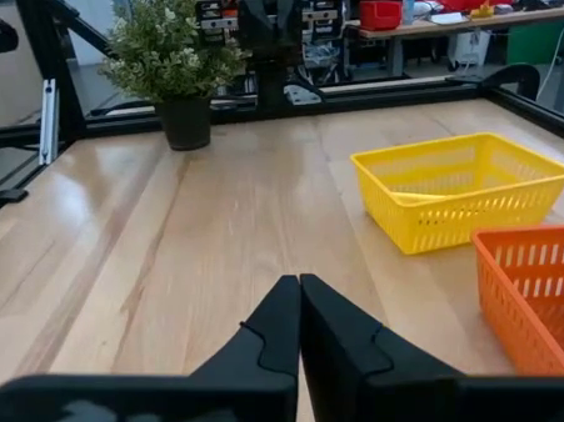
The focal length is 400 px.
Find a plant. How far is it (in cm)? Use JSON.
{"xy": [168, 69], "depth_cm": 51.4}
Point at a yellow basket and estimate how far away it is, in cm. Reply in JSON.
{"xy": [450, 164], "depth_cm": 40.6}
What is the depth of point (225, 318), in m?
0.297
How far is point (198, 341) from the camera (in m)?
0.281
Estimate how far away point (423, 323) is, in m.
0.274
